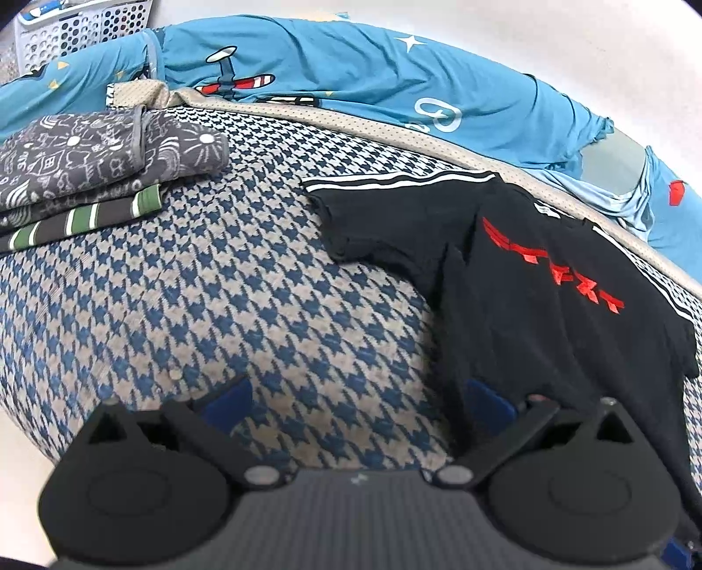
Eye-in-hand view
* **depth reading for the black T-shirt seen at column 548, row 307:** 27cm
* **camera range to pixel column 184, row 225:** 28cm
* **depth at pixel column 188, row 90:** 46cm
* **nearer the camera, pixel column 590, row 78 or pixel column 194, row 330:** Pixel column 194, row 330
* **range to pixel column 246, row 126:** 42cm
